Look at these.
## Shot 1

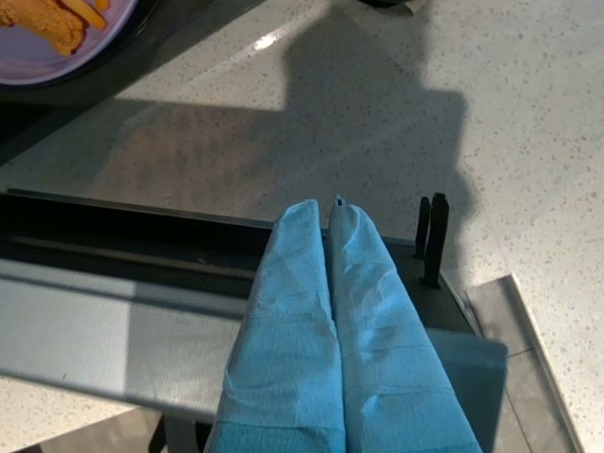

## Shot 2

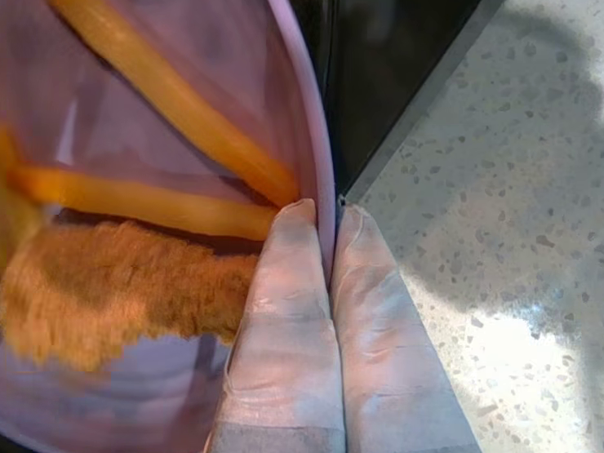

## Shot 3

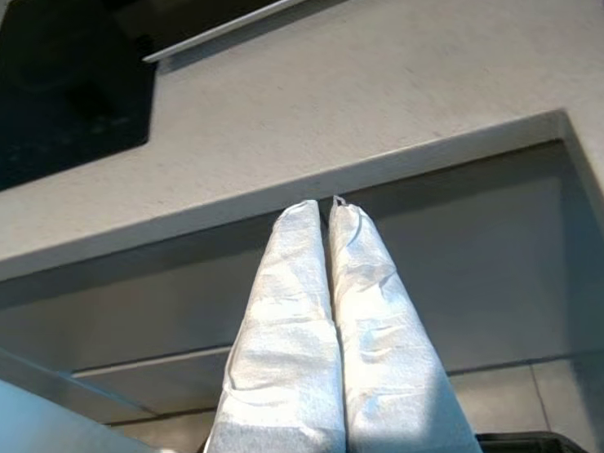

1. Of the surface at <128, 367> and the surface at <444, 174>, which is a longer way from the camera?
surface at <128, 367>
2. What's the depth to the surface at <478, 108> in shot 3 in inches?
17.9
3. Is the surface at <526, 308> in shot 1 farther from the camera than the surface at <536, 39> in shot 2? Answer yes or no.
Yes.
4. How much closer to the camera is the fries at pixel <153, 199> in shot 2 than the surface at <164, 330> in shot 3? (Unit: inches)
22.8
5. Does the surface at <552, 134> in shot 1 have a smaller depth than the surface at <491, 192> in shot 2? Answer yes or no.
No.
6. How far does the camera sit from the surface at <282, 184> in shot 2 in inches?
5.8
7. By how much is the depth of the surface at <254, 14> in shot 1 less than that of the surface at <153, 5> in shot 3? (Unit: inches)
7.3
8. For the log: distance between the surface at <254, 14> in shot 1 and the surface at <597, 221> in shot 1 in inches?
11.4
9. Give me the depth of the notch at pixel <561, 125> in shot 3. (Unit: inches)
17.3
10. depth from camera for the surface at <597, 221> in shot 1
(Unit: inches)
14.7
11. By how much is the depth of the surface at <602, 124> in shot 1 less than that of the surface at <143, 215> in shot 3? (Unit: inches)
5.6
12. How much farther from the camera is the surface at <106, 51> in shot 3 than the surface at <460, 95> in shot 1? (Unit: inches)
11.5
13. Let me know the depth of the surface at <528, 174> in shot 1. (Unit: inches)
14.9
